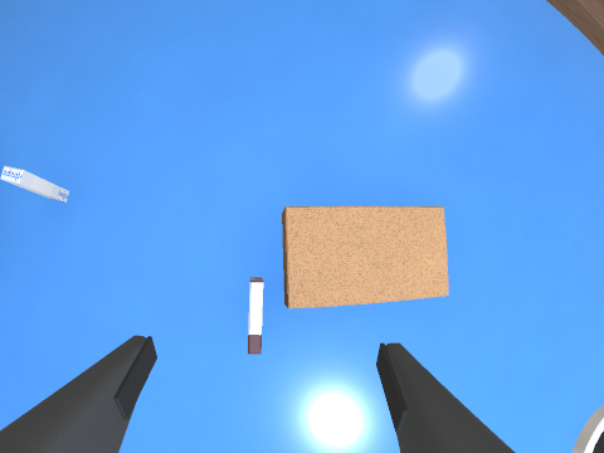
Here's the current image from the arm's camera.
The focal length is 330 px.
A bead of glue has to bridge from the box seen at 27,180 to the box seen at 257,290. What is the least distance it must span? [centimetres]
13.7 cm
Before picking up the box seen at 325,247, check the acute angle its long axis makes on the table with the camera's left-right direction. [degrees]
2 degrees
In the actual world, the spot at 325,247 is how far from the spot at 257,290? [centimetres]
5.1 cm
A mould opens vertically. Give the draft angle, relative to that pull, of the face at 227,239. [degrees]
90 degrees
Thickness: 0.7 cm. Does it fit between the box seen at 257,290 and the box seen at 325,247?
Yep
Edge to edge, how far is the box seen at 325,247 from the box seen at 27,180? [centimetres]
14.7 cm
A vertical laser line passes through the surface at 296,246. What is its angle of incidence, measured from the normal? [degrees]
0 degrees
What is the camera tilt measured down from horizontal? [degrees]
79 degrees
